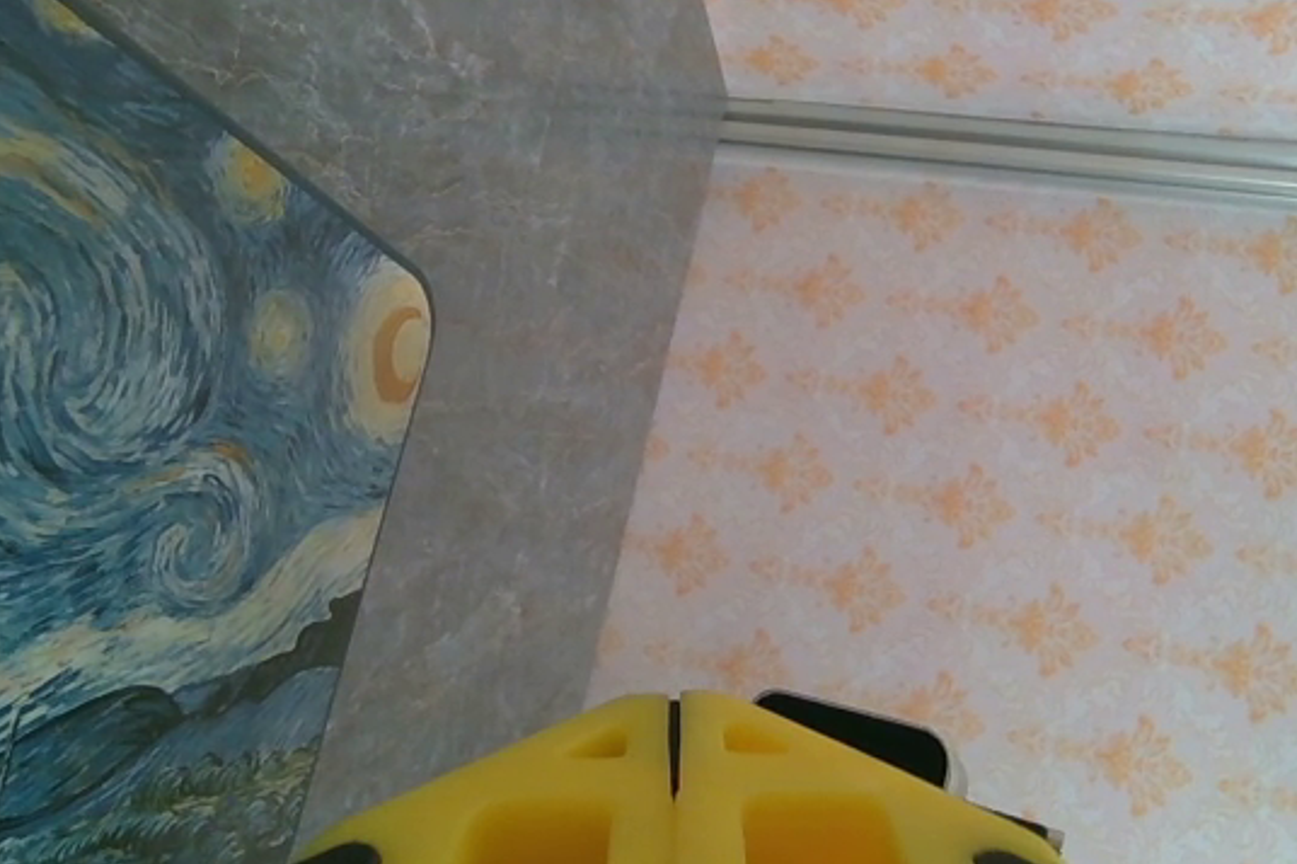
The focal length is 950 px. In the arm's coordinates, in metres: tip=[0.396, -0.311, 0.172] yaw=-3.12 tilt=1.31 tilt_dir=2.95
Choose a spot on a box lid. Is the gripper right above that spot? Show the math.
Box lid: pixel (95, 490)
Going straight down, the gripper lands at: (10, 580)
Error right in the image ≈ 0.014 m
Error up in the image ≈ 0.002 m
Image right, in the arm's axes = (cos(yaw), sin(yaw)) = (cos(-3.12), sin(-3.12)) = (-1.000, -0.022)
Image up, in the arm's axes = (-sin(yaw), cos(yaw)) = (0.022, -1.000)
Move = error right × image right + error up × image up = 0.014 × (-1.000, -0.022) + 0.002 × (0.022, -1.000) = (-0.014, -0.002) m
Goal = tip + move = (0.396, -0.311) + (-0.014, -0.002) = (0.382, -0.313) m
Length of the move = √((-0.014)² + (-0.002)²) = 0.014 m
Lined up (within 0.02 m)? 0.014 < 0.02, so yes
